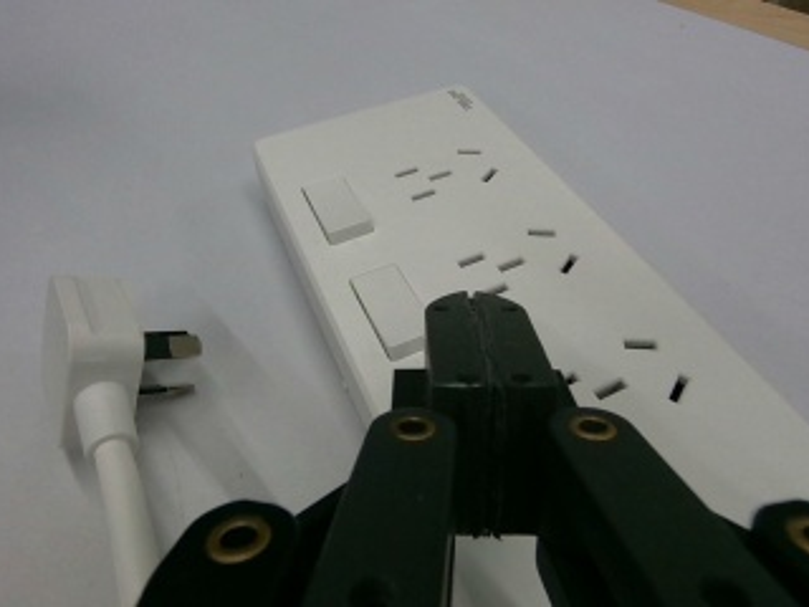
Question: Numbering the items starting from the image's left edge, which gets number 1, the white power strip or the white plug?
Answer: the white plug

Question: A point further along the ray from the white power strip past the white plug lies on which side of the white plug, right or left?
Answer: left

